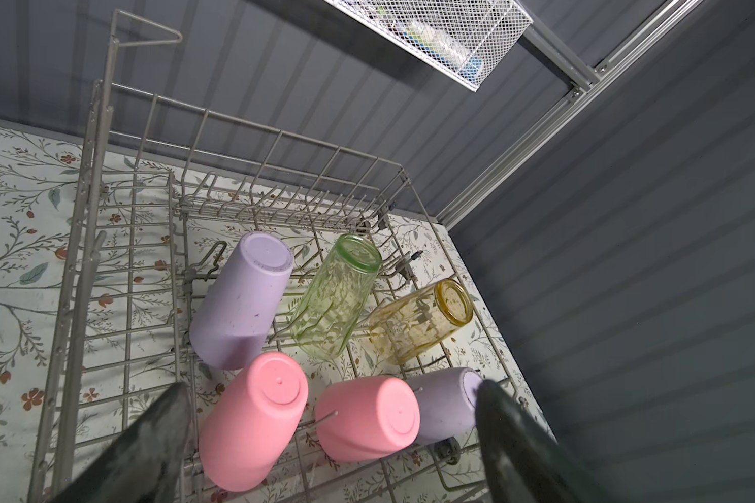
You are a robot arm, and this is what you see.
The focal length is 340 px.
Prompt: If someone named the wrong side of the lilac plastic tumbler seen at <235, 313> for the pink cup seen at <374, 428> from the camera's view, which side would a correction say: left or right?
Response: Right.

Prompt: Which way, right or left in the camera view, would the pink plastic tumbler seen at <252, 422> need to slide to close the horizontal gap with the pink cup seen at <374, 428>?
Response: Right.

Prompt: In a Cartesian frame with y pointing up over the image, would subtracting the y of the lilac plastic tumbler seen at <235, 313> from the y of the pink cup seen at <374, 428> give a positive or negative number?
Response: Negative.

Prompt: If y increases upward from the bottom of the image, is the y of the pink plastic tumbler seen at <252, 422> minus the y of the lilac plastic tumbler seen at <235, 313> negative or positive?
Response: Negative.

